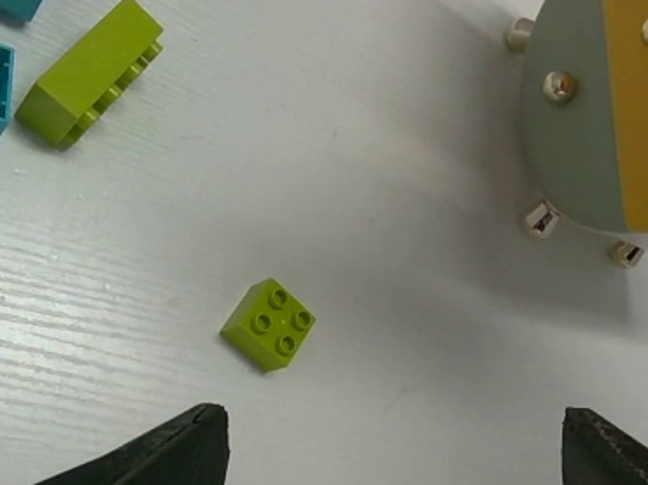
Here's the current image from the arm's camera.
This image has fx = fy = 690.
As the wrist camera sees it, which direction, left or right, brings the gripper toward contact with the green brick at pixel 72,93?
left
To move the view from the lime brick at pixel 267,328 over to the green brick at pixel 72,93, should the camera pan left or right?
left
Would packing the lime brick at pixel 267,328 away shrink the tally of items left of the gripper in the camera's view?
yes
